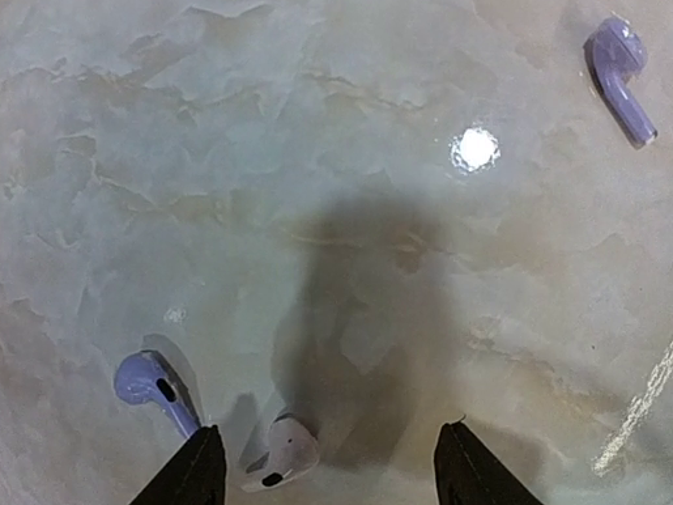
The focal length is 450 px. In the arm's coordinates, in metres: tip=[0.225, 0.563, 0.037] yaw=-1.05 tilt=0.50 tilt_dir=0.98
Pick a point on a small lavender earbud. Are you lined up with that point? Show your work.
Small lavender earbud: at (617, 56)
Spot straight below the gripper: (348, 411)
Offset right in the image ≈ 0.071 m
Offset up in the image ≈ 0.090 m
Image right, in the arm's axes = (cos(yaw), sin(yaw)) = (cos(-1.05), sin(-1.05)) = (0.498, -0.867)
Image up, in the arm's axes = (-sin(yaw), cos(yaw)) = (0.867, 0.498)
Move = offset right × image right + offset up × image up = 0.071 × (0.498, -0.867) + 0.090 × (0.867, 0.498) = (0.113, -0.017) m
New position = tip + move = (0.225, 0.563) + (0.113, -0.017) = (0.338, 0.546) m
Distance to move = √(0.113² + (-0.017)²) = 0.114 m
Lined up (within 0.02 m)? 0.114 ≥ 0.02, so no
